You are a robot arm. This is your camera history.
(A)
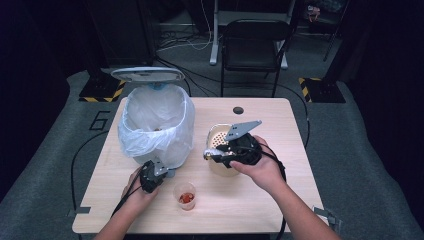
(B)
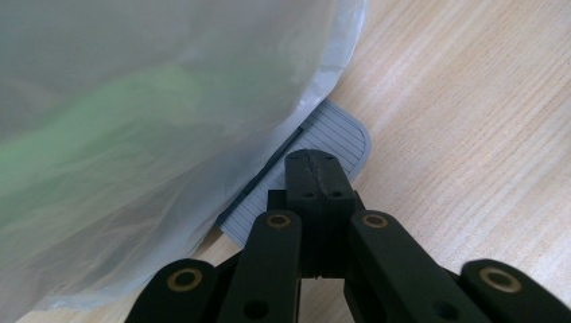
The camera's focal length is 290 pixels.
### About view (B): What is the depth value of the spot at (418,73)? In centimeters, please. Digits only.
13.0

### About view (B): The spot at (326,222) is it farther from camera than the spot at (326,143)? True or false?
False.

